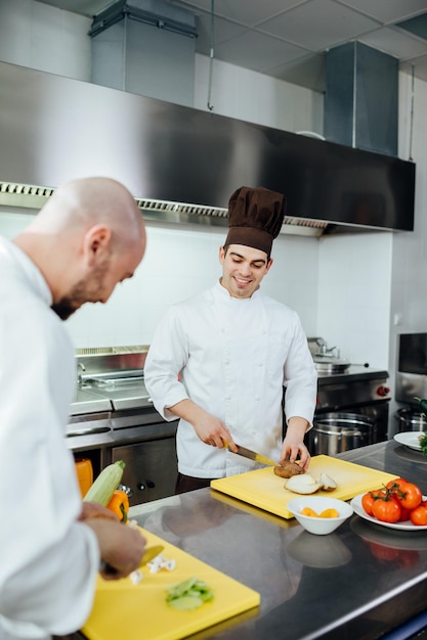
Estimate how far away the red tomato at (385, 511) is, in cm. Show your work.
Edges: (372, 511), (401, 511)
Actual span ≈ 7.3 cm
Span in pixels = 401 - 372 = 29 px
Focal length ≈ 640 px
Depth = focal length * actual span / span in pixels = 640 * 7.3 / 29 = 161.1 cm
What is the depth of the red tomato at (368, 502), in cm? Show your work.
Edges: (370, 491), (370, 516)
Actual span ≈ 6.4 cm
Span in pixels = 516 - 491 = 25 px
Depth = focal length * actual span / span in pixels = 640 * 6.4 / 25 = 163.8 cm
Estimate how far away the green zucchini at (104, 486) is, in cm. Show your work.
Edges: (120, 460), (94, 503)
Actual span ≈ 11.0 cm
Span in pixels = sqrt((120 - 94)^2 + (503 - 460)^2) = 50 px
Depth = focal length * actual span / span in pixels = 640 * 11.0 / 50 = 140.8 cm
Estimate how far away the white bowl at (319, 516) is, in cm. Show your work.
Edges: (287, 506), (352, 515)
Actual span ≈ 16.3 cm
Span in pixels = sqrt((352 - 287)^2 + (515 - 506)^2) = 66 px
Depth = focal length * actual span / span in pixels = 640 * 16.3 / 66 = 158.1 cm
